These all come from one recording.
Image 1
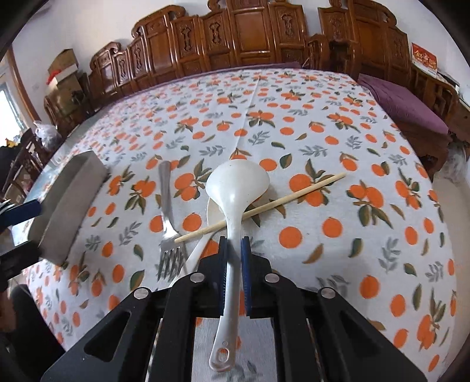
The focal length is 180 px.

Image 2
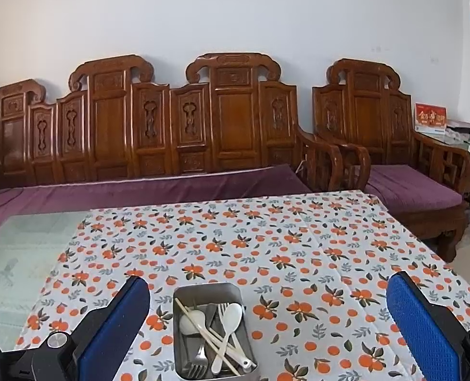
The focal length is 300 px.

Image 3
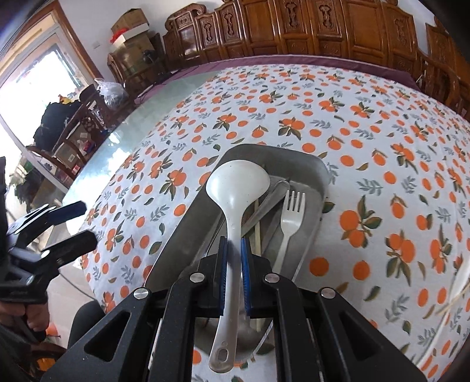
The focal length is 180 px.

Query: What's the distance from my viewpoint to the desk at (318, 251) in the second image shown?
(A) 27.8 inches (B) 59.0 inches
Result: A
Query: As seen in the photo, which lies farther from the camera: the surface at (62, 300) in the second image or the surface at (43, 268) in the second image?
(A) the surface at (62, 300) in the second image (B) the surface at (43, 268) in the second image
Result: B
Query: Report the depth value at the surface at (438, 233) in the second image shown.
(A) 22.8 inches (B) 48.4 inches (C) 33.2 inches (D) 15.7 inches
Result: B
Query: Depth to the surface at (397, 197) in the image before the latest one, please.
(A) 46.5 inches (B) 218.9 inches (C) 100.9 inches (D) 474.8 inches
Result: A
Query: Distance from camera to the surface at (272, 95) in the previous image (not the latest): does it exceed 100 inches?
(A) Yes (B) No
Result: B
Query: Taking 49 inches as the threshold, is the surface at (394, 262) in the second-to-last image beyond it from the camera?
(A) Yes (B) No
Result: B
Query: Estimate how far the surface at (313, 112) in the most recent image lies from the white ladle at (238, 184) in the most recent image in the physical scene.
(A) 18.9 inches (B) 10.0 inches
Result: B
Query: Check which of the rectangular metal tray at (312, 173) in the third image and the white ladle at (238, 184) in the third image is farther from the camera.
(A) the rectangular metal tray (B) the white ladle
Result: A
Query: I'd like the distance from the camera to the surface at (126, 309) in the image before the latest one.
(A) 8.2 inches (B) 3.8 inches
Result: B
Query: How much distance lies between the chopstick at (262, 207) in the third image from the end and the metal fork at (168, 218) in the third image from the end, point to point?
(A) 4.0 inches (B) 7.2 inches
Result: A
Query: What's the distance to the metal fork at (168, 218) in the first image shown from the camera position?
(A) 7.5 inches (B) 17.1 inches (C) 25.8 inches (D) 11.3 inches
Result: A
